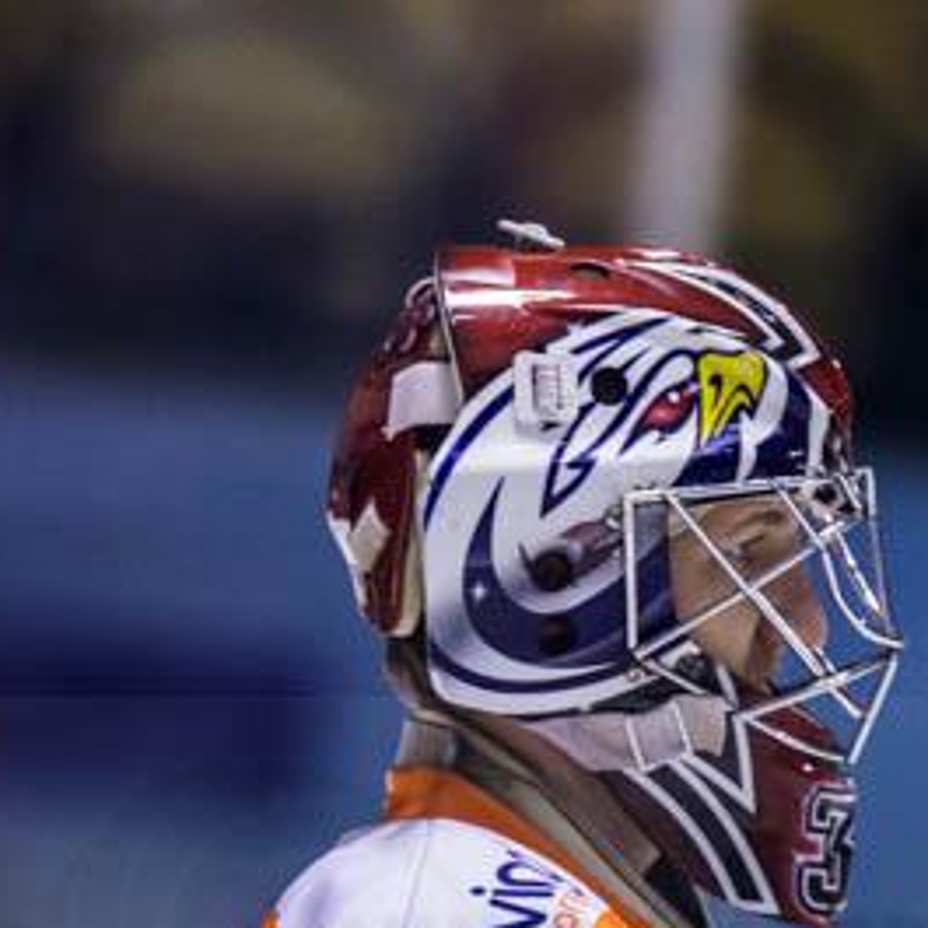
A string stretched from the goalie mask at pixel column 632, row 544 to the mask cage at pixel column 831, row 572 would measure 13cm.
A string stretched from the spot at pixel column 460, row 131 to the spot at pixel column 239, row 912 would measure 58cm.
A string stretched from the spot at pixel column 590, row 667 to the spot at pixel column 789, row 828 would measure 13cm.
Relative to the camera, the goalie mask at pixel column 632, row 544 sits at a depth of 206cm.
Looking at the spot at pixel column 789, row 828 and the spot at pixel column 239, row 912, the camera sits closer to the spot at pixel column 789, row 828.
Depth-wise, the spot at pixel column 460, row 131 exceeds the spot at pixel column 590, row 667 by 71cm.
